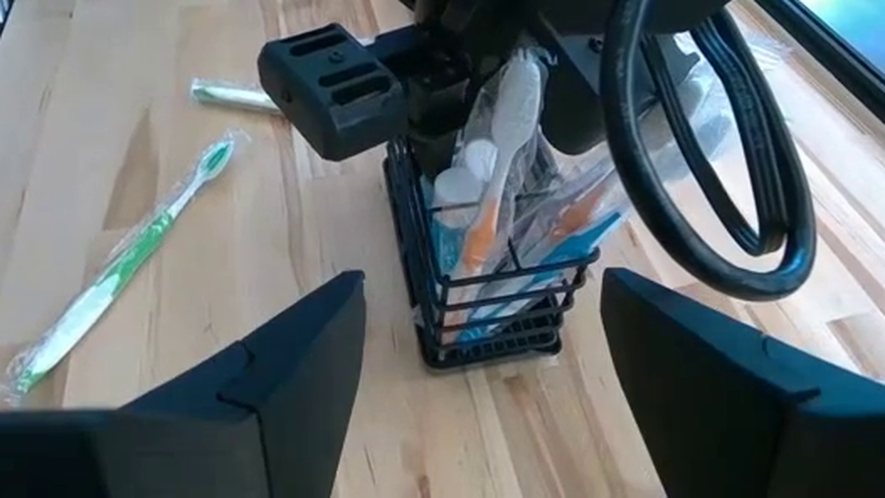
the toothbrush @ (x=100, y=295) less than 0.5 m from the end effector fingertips Yes.
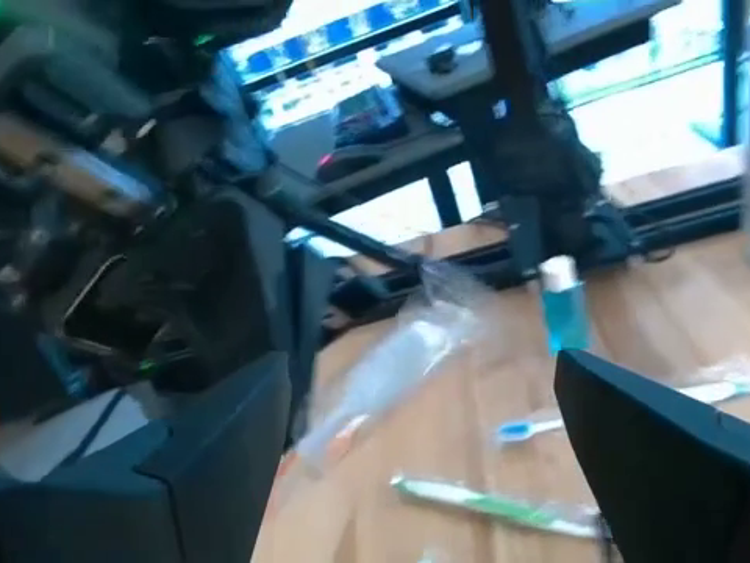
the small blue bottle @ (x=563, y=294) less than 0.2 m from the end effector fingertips No.
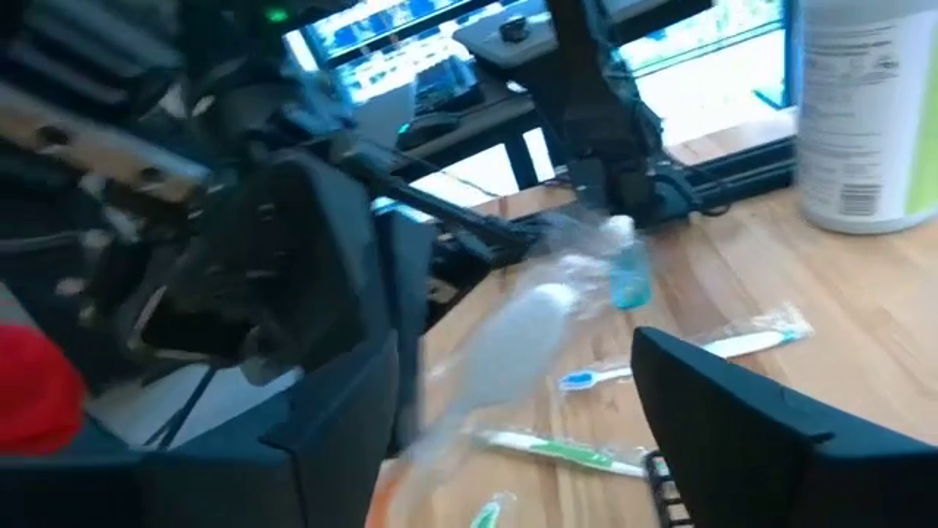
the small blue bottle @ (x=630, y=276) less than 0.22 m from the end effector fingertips No.
